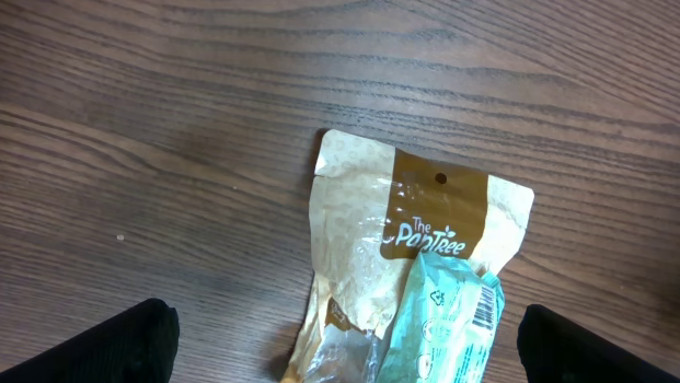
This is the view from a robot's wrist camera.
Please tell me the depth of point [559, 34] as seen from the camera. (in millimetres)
approximately 225 mm
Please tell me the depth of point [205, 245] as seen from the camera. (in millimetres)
approximately 225 mm
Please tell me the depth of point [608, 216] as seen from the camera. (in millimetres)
approximately 256 mm
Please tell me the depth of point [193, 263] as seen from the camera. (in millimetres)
approximately 227 mm
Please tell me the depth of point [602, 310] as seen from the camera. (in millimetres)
approximately 273 mm
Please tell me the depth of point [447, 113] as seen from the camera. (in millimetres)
approximately 226 mm
